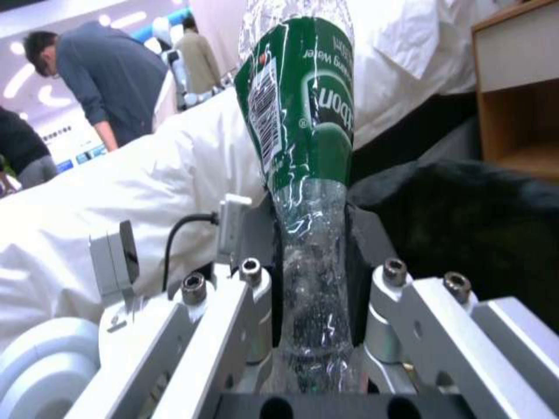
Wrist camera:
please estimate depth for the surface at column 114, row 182 About 564 mm from the camera.
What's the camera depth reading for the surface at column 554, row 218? Depth: 192 mm.
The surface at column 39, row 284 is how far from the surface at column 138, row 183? About 218 mm.
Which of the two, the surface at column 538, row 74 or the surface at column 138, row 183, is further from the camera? The surface at column 538, row 74, it's more distant.
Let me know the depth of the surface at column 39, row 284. 517 mm or so.
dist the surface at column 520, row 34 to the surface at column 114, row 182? They're about 1086 mm apart.
